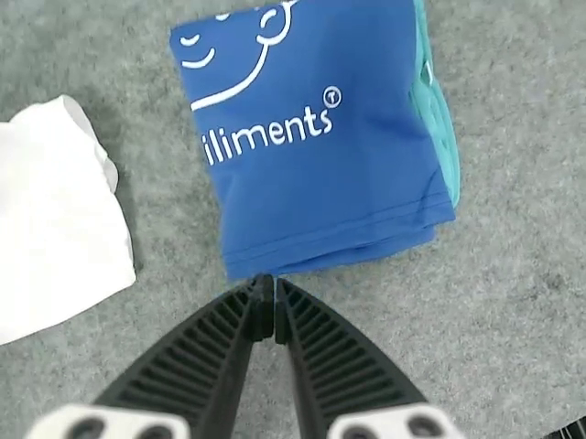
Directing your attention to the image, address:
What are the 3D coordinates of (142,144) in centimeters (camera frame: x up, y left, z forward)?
(5.2, 11.0, 28.5)

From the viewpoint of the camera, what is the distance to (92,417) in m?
0.072

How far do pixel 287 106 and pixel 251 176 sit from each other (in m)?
0.049

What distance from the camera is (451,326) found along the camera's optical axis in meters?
0.302

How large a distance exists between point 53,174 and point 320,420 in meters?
0.270

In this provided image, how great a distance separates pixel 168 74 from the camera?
11.34 inches

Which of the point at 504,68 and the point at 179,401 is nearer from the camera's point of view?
the point at 179,401

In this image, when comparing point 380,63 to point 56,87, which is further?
point 56,87

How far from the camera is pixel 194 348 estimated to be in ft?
0.317

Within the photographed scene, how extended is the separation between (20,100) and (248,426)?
27.2 cm

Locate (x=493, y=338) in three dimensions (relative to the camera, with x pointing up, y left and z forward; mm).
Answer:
(-87, -141, 305)

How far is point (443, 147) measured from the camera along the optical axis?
26.9cm

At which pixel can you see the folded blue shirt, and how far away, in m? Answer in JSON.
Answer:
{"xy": [315, 147], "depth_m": 0.260}

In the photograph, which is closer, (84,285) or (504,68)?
(84,285)

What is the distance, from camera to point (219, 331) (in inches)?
4.08

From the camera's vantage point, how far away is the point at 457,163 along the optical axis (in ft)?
0.914

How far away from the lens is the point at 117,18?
286 mm

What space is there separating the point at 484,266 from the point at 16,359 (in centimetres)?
33.2
